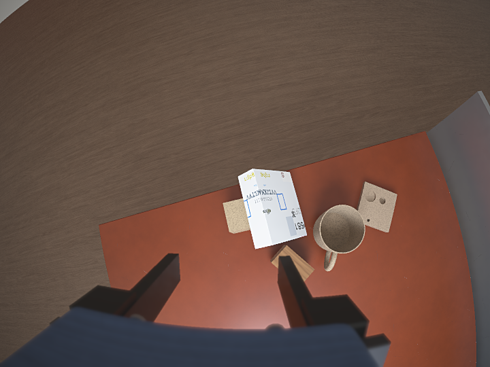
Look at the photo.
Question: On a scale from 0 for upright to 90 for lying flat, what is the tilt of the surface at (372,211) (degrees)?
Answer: 90

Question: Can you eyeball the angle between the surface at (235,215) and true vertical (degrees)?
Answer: 90

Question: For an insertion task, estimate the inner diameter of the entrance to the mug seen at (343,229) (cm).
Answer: 8

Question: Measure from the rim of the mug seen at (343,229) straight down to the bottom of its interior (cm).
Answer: 7

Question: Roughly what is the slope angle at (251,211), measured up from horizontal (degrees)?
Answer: 42

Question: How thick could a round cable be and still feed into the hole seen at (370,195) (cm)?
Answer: 3

